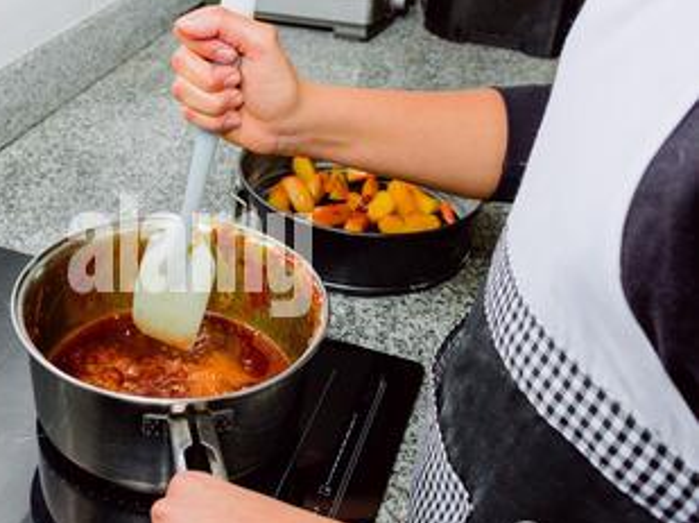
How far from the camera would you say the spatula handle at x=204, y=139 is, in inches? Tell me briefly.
I'd say 36.4 in.

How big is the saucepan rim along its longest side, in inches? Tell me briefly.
Approximately 7.2 in.

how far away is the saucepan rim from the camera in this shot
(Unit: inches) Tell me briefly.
Maybe 30.0 in.

